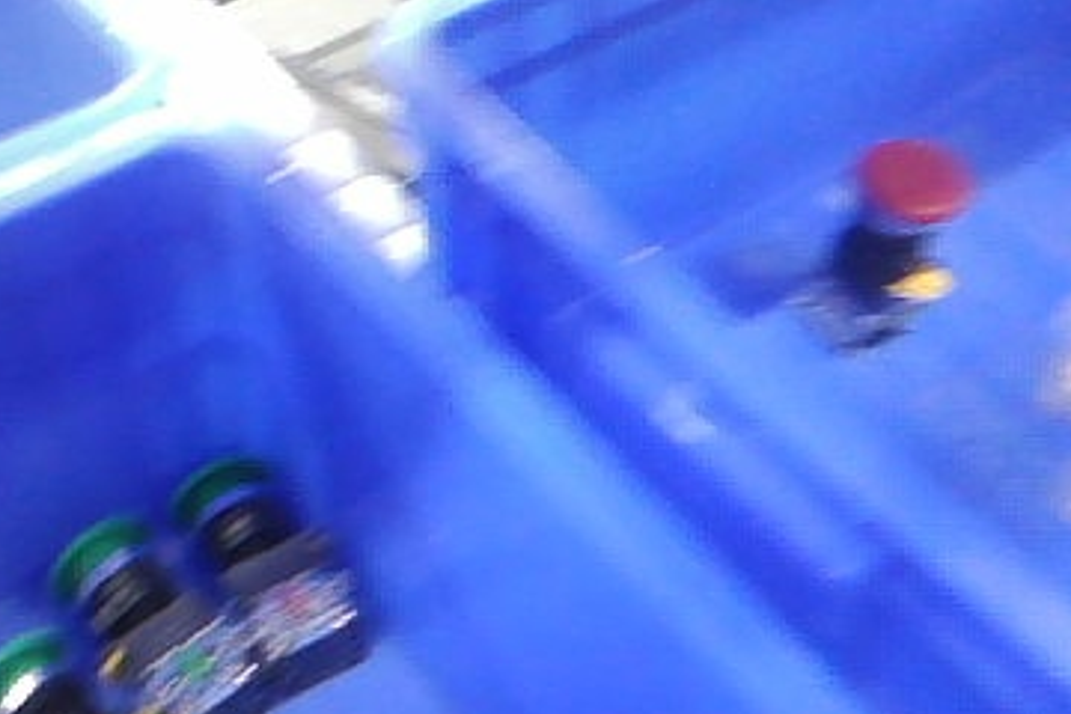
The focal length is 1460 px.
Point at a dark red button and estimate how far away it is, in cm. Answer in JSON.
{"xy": [917, 182], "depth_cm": 49.7}
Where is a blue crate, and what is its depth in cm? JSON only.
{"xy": [647, 99], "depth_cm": 50.1}
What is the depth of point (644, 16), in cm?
46.9
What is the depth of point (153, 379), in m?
0.458
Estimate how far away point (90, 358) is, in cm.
43.7
